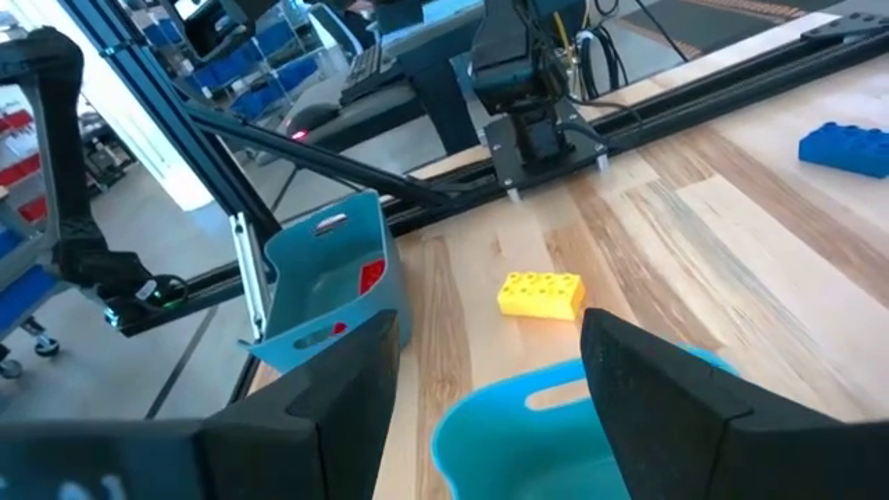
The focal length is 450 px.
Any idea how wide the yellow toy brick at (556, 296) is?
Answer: 0.036 m
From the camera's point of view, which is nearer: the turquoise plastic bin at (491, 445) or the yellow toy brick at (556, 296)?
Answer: the turquoise plastic bin
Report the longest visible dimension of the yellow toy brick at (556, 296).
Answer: 0.068 m
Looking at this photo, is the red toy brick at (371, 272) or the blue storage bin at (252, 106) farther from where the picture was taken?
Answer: the blue storage bin
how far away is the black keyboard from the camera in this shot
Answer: 1.004 m
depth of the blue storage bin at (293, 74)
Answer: 5.744 m
